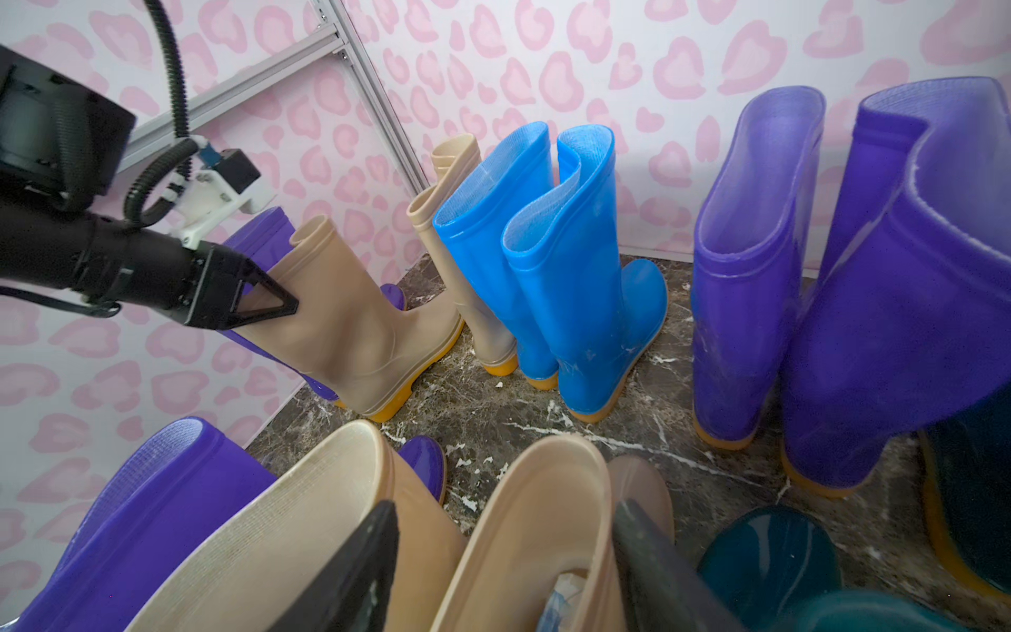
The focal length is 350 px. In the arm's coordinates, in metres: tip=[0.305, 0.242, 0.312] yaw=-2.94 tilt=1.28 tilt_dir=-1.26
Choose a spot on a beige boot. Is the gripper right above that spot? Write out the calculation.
Beige boot: pixel (339, 323)
Where the gripper would land: below the picture
Error right in the picture ≈ -0.260 m
Error up in the picture ≈ 0.270 m
Picture right, in the arm's axes = (cos(yaw), sin(yaw)) = (cos(-2.94), sin(-2.94)) = (-0.980, -0.200)
Picture up, in the arm's axes = (-sin(yaw), cos(yaw)) = (0.200, -0.980)
Move = error right × picture right + error up × picture up = -0.260 × (-0.980, -0.200) + 0.270 × (0.200, -0.980) = (0.309, -0.213) m
Goal = tip + move = (0.305, 0.242) + (0.309, -0.213) = (0.614, 0.029) m
Distance to move = √(0.309² + (-0.213)²) = 0.375 m
Lined up (within 0.02 m)? 0.375 ≥ 0.02, so no
